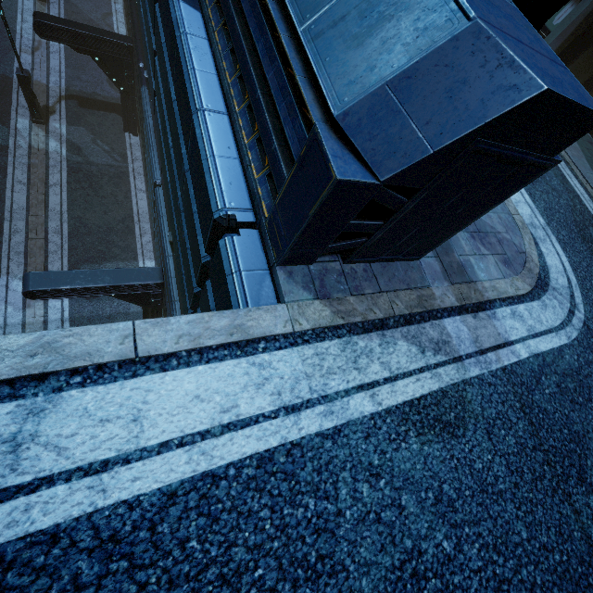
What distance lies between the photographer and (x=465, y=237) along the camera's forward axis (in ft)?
14.8

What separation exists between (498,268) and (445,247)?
1069 millimetres

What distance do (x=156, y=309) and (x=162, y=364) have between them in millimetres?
10302

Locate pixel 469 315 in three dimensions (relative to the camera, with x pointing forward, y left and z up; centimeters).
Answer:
(383, -223, -25)

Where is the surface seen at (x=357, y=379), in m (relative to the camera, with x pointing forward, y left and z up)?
(2.74, -0.56, -0.77)

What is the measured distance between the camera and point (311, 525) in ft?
6.90

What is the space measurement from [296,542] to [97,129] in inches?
851

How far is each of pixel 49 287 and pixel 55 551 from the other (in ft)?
29.3

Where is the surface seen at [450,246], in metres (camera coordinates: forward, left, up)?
(4.26, -2.22, 0.73)

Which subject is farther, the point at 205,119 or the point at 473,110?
the point at 205,119

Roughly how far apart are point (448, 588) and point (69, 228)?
57.5 feet

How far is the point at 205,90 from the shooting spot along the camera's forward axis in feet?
12.4

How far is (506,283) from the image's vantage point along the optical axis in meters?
4.41

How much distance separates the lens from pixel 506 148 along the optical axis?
2098mm

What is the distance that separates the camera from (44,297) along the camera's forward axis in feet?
28.4

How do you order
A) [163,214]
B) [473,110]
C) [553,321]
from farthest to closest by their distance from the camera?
[163,214]
[553,321]
[473,110]

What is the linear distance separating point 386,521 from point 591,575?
244 centimetres

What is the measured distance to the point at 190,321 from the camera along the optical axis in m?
2.32

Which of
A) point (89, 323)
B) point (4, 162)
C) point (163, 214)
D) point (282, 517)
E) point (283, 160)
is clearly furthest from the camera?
point (4, 162)

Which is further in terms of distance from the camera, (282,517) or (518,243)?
(518,243)

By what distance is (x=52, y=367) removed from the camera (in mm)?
1867

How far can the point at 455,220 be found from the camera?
2977 mm

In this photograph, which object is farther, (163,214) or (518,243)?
(163,214)
